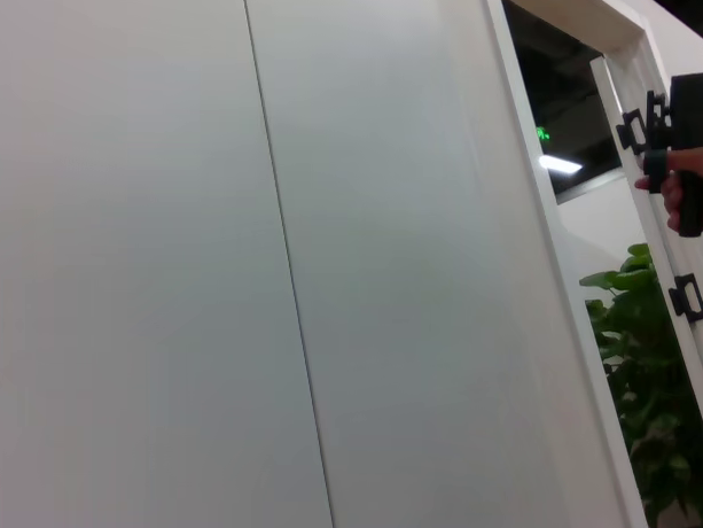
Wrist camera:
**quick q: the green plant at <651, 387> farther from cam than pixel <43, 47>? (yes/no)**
Yes.

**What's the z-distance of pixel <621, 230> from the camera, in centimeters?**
569

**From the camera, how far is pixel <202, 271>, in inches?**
27

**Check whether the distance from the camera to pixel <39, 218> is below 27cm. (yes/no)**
No.

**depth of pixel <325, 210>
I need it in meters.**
0.87

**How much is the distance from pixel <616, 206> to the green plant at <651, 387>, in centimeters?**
266

